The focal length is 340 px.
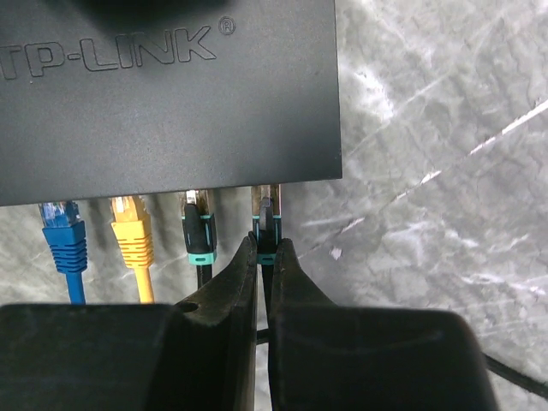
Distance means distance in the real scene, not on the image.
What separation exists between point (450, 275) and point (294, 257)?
0.322ft

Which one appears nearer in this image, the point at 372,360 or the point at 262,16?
the point at 372,360

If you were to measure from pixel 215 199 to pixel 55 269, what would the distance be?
0.093 m

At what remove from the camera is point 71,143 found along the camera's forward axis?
0.388 feet

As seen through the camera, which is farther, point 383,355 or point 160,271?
point 160,271

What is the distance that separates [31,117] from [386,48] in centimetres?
13.6

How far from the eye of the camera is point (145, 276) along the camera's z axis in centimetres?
14.8

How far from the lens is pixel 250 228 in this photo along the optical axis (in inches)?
6.38

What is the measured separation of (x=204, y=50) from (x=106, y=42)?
32 mm

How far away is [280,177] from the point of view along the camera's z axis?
0.401 ft

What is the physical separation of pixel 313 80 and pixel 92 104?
0.076 meters

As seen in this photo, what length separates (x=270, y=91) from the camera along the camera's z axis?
4.50 inches

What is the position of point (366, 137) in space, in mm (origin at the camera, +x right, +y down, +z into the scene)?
(37, -29, 148)

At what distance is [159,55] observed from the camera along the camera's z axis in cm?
11.1

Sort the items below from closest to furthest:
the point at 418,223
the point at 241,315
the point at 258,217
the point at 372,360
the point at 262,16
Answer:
the point at 372,360
the point at 241,315
the point at 262,16
the point at 258,217
the point at 418,223

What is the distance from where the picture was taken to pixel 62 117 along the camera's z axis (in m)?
0.116

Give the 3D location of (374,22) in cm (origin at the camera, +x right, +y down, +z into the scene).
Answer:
(3.8, -7.2, 13.4)

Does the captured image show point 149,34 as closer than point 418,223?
Yes

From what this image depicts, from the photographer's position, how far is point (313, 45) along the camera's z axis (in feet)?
0.364

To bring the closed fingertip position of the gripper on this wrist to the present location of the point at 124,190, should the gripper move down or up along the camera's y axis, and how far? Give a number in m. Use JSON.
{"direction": "up", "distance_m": 0.023}

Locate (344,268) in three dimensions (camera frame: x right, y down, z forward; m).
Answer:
(0.032, 0.032, 0.169)

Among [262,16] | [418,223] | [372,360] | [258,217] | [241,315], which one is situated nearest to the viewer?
[372,360]

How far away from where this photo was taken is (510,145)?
0.487 feet

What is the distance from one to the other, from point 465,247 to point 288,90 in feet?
0.385

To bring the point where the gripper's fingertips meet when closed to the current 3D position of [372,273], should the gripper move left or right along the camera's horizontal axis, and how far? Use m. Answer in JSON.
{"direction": "right", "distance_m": 0.051}

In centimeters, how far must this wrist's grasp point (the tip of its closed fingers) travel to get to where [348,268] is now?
4.6

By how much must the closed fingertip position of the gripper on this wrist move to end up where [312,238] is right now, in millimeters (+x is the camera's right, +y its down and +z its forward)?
(21, -2, 14)
